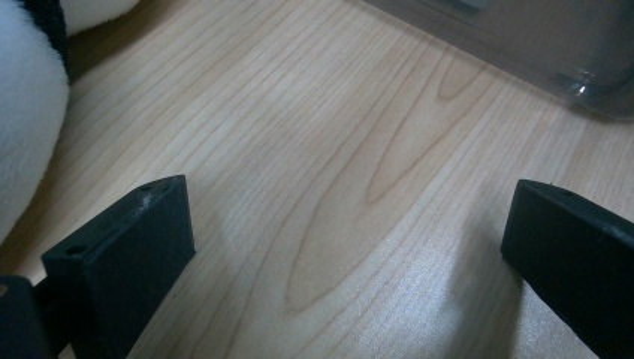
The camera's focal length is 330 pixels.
What's the distance between the box wall at (540,45) and the spot at pixel (229,313)?
Answer:
15 cm
If you stretched a string from the spot at pixel (561,29) straight to the spot at pixel (214,287), how long would it be?
Answer:
16 cm
what depth is the box wall at (540,45) at
Answer:
13 cm
Distance of the spot at pixel (328,139) from the lens?
Answer:
11 cm
How far off is the spot at pixel (473,317) from whoever took this picture?
Answer:
9 cm
